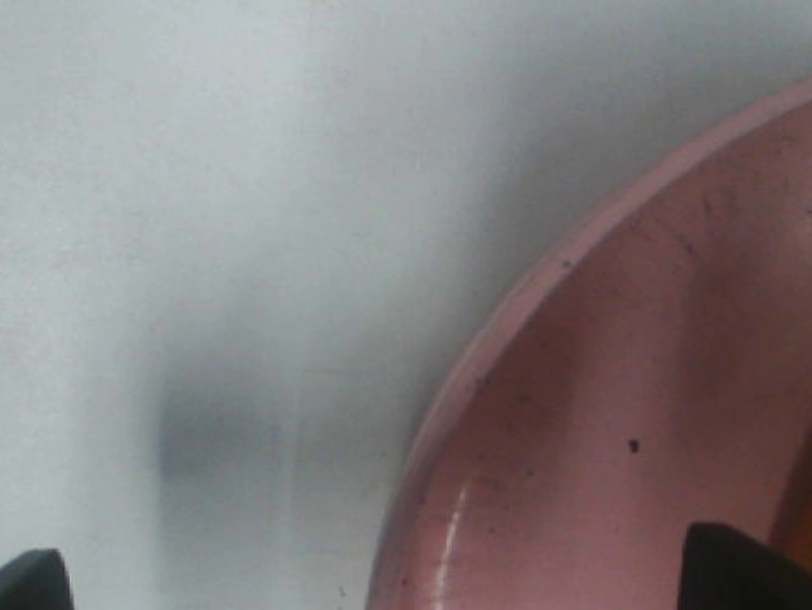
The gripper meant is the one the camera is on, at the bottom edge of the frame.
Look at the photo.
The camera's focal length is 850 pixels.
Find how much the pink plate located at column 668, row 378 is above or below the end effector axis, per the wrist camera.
Up by 0.7 inches
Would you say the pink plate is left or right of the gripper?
Right
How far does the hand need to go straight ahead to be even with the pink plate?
1.6 inches
